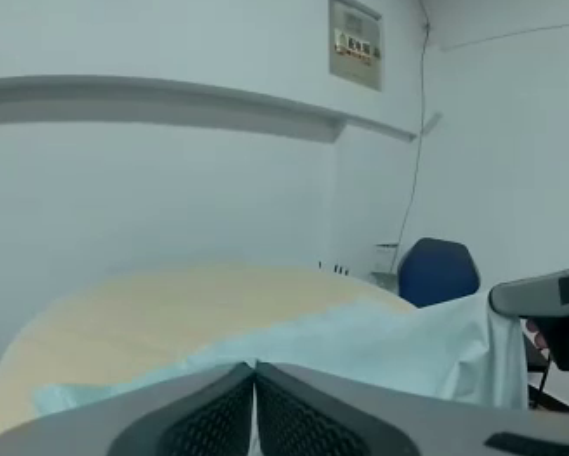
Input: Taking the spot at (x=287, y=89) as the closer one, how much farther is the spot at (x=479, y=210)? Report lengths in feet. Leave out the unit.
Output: 1.0
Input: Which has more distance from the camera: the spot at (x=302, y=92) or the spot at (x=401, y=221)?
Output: spot at (x=401, y=221)
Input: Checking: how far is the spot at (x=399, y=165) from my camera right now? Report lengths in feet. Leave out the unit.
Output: 5.7
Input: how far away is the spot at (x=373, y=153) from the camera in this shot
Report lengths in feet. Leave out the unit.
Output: 5.3
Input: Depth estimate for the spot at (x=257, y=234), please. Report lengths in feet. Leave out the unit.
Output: 4.6
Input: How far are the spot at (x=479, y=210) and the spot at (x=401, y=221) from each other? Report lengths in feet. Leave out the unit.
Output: 1.7
